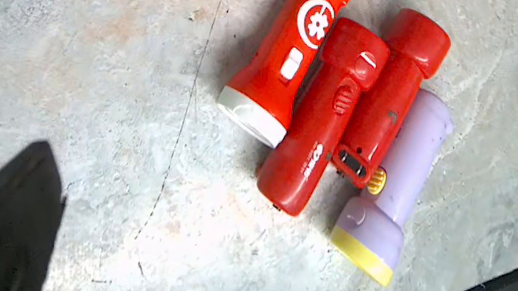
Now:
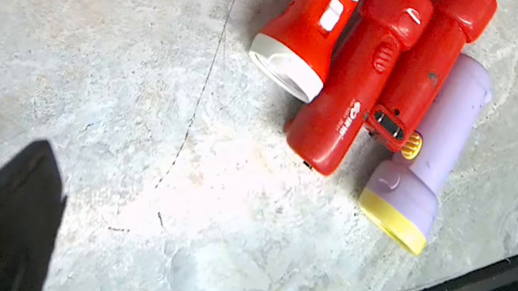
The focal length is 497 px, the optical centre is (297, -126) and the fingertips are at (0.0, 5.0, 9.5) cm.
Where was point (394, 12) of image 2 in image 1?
[351, 57]
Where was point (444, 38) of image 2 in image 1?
[403, 77]
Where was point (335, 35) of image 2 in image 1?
[296, 83]
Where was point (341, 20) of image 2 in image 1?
[301, 68]
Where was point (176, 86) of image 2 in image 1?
[151, 141]
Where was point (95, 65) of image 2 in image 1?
[74, 127]
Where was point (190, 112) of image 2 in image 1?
[165, 165]
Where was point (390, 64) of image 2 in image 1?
[350, 106]
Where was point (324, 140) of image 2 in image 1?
[290, 183]
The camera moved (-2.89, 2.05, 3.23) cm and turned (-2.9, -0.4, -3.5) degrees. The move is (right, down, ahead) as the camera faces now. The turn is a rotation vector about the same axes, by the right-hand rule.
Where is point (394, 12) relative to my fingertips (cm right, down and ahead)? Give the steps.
Match in image 1: (351, 57)
Lens distortion: small
With the camera's turn undone = (351, 57) rotated by (2.9, 0.4, 3.5) degrees = (343, 32)
Disparity in x = 343 - 394 = -51 px
Pixels from centre = 343 - 297 = 46 px
Depth = (focal length · move right - pixels from centre · move ahead) / disparity = (497 · (-2.89) - 46 · 3.23) / (-51) = (-1436.33 - 148.58) / (-51) = -1584.91 / (-51) = 31.1 cm
Right of the camera ≈ 6.1 cm
Down from the camera ≈ 8.1 cm
From the fingertips = (right, down, depth) - fingertips = (6.1, 8.1, 31.1) - (0.0, 5.0, 9.5) = (6.1, 3.1, 21.6) cm
Between the fingers? no
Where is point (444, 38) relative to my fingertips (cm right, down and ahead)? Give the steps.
Match in image 1: (403, 77)
Lens distortion: small
With the camera's turn undone = (403, 77) rotated by (2.9, 0.4, 3.5) degrees = (393, 55)
Disparity in x = 393 - 444 = -51 px
Pixels from centre = 393 - 297 = 96 px
Depth = (focal length · move right - pixels from centre · move ahead) / disparity = (497 · (-2.89) - 96 · 3.23) / (-51) = (-1436.33 - 310.08) / (-51) = -1746.41 / (-51) = 34.2 cm
Right of the camera ≈ 10.2 cm
Down from the camera ≈ 10.6 cm
From the fingertips = (right, down, depth) - fingertips = (10.2, 10.6, 34.2) - (0.0, 5.0, 9.5) = (10.2, 5.6, 24.7) cm
Between the fingers? no
